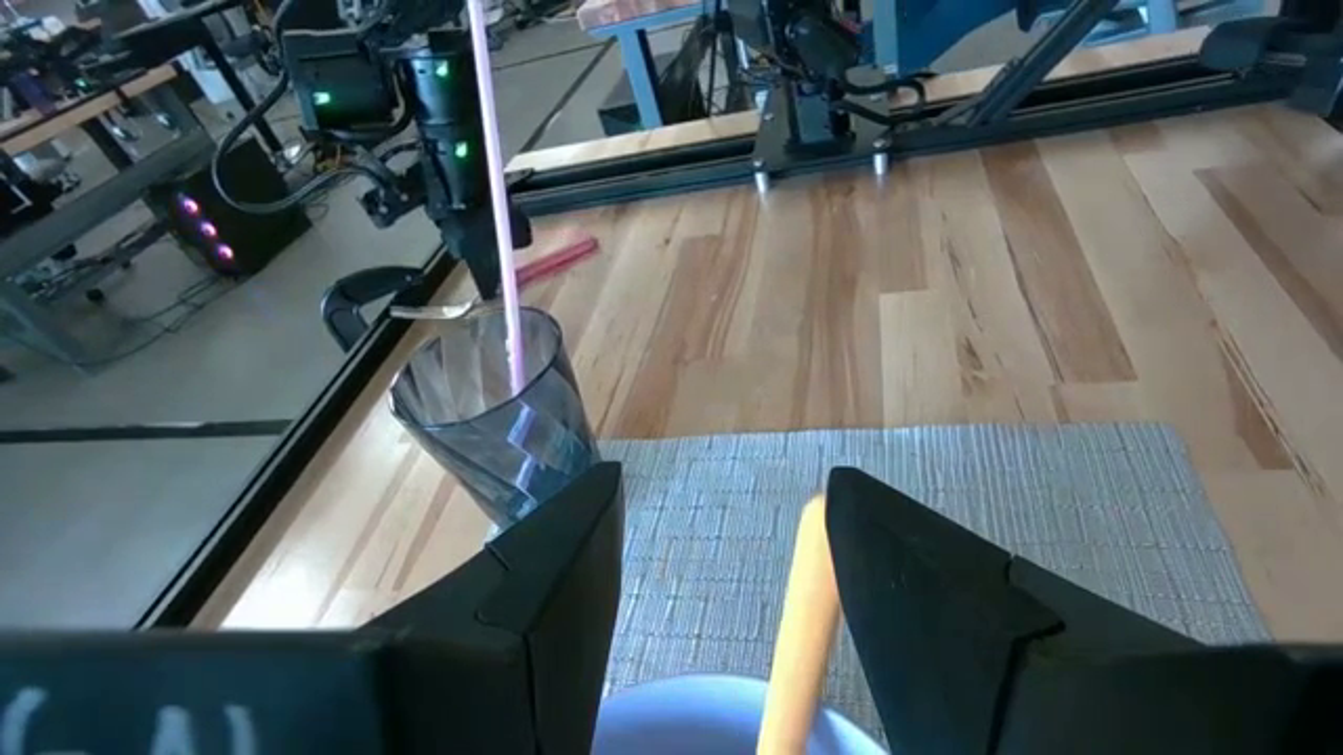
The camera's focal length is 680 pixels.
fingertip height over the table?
Around 23.0cm
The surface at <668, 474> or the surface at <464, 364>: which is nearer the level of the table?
The surface at <668, 474>
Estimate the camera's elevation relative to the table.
Around 31.5cm
